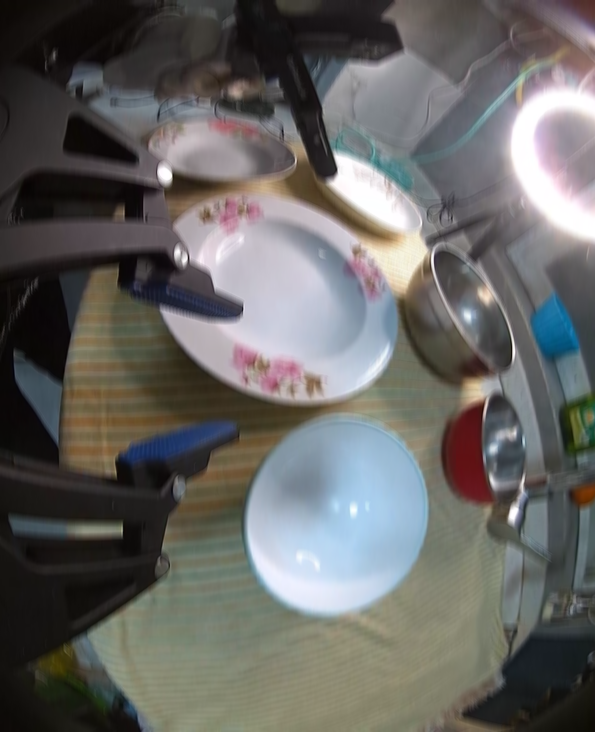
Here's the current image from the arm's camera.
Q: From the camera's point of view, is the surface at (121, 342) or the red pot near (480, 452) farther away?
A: red pot near (480, 452)
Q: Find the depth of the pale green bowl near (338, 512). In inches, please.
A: 7
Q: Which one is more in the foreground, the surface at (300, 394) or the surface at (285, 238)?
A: surface at (300, 394)
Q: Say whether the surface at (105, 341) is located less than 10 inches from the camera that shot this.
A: yes
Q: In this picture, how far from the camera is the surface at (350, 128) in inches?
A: 20
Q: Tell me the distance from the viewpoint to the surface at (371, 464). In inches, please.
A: 6
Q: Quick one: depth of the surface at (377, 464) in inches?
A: 6
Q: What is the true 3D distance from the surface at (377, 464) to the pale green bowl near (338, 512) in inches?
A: 2
